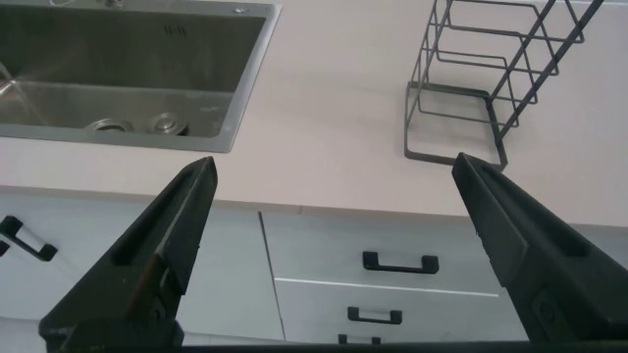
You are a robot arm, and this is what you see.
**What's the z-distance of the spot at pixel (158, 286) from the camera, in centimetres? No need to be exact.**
Maybe 8 cm.

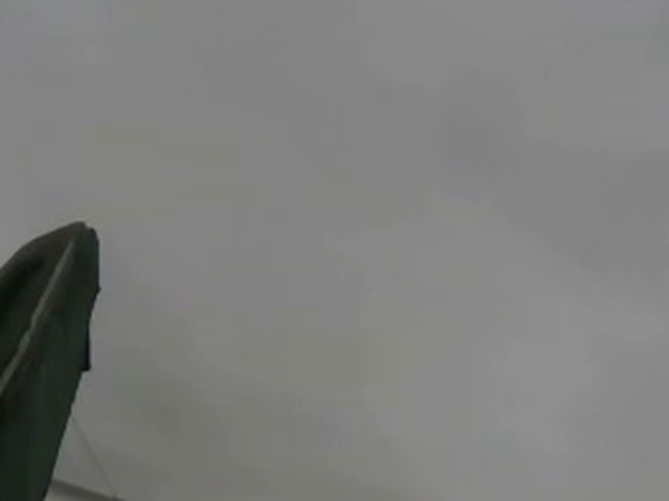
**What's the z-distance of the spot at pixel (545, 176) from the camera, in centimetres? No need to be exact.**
Maybe 29 cm.

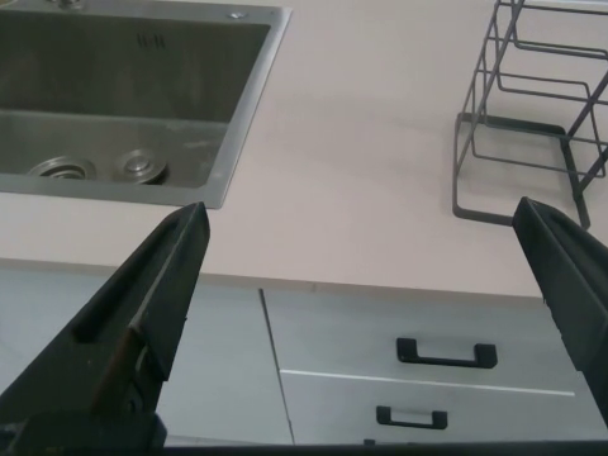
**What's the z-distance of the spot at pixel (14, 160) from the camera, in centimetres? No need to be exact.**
Maybe 65 cm.

